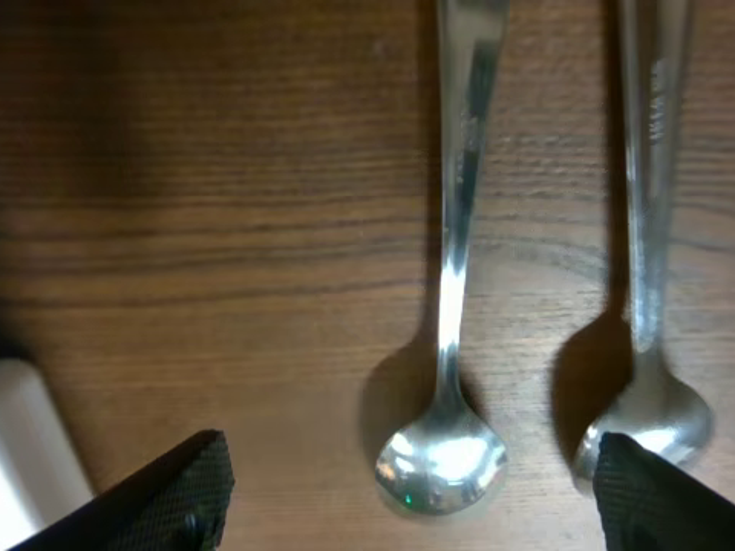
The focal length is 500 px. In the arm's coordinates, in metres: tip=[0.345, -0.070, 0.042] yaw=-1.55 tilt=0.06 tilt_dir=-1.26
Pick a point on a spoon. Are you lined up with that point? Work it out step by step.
Spoon: at (440, 464)
Spot straight below the gripper: (397, 316)
Gap right in the picture: about 0.014 m
Gap up in the picture: about -0.052 m
Picture right, in the arm's axes = (cos(yaw), sin(yaw)) = (cos(-1.55), sin(-1.55)) = (0.021, -1.000)
Picture up, in the arm's axes = (-sin(yaw), cos(yaw)) = (1.000, 0.021)
Move = gap right * picture right + gap up * picture up = 0.014 * (0.021, -1.000) + (-0.052) * (1.000, 0.021) = (-0.052, -0.015) m
Target = tip + move = (0.345, -0.070) + (-0.052, -0.015) = (0.293, -0.085) m
Distance to move = sqrt((-0.052)^2 + (-0.015)^2) = 0.054 m
Lined up (within 0.02 m)? 0.054 >= 0.02, so no
